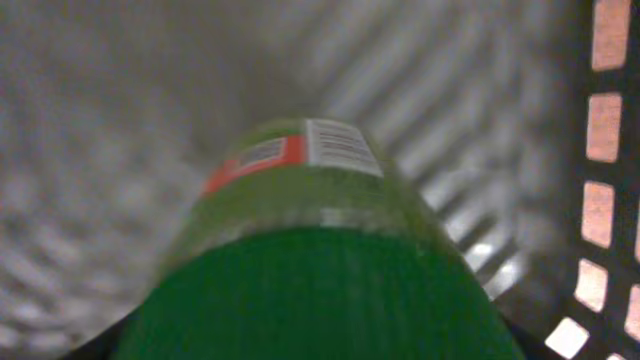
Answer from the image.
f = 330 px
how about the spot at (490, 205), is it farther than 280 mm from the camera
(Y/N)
N.
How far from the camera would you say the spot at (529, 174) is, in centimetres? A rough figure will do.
Roughly 16 cm.
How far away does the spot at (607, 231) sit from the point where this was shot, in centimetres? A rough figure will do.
Roughly 13 cm.
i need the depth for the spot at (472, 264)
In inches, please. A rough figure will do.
Roughly 7 in.
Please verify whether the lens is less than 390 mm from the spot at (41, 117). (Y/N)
Y.
